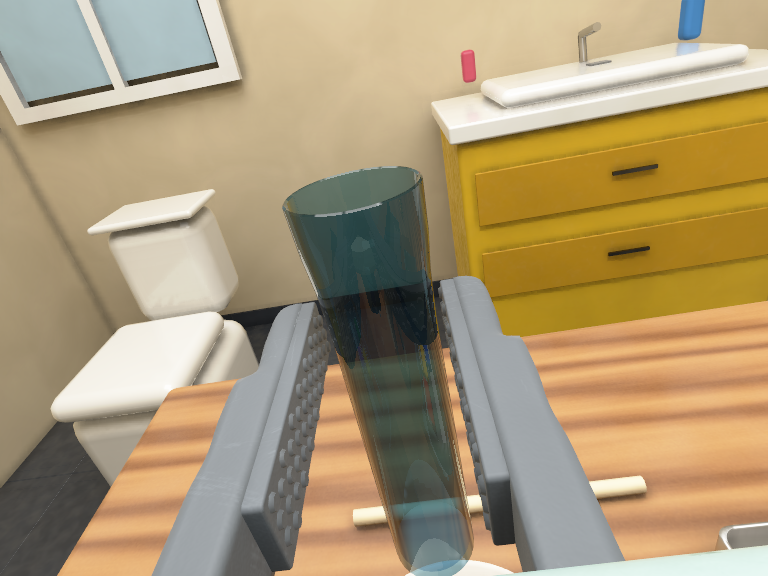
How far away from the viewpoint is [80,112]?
1.766 metres

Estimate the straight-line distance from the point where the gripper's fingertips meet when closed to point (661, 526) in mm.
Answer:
245

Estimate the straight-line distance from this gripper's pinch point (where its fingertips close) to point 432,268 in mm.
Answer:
1962

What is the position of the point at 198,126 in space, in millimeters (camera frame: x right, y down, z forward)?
(-720, -627, 1790)

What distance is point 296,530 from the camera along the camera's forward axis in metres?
0.079

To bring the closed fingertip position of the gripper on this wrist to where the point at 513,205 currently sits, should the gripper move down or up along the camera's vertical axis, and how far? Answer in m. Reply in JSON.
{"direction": "up", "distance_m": 0.239}

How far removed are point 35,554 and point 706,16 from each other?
8.966 ft

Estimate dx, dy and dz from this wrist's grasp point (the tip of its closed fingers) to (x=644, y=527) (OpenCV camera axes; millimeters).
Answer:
(150, 137, 129)

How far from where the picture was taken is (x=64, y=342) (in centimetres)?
193.8

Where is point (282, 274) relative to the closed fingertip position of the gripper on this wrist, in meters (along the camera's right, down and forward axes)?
(-0.461, -0.061, 1.964)

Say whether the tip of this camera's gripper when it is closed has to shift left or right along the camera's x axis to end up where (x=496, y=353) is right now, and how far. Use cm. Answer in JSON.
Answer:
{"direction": "right", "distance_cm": 2.1}

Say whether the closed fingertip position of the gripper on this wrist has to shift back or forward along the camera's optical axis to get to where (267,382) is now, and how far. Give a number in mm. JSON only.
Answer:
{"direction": "back", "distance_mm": 44}

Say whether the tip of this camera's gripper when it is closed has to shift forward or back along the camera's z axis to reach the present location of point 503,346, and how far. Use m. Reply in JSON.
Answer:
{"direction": "back", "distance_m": 0.048}

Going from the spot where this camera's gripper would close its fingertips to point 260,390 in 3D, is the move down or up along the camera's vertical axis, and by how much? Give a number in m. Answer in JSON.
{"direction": "down", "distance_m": 0.020}

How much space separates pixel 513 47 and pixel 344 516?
5.778 ft

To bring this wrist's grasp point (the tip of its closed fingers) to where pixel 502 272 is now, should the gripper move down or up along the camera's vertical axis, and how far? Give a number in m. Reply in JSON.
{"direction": "up", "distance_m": 0.048}

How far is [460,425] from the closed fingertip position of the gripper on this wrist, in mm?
252

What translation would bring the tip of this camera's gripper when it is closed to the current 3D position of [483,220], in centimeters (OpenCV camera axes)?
(29.3, -19.9, 122.4)

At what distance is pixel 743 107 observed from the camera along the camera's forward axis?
121.9 cm

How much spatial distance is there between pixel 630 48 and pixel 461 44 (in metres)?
0.609
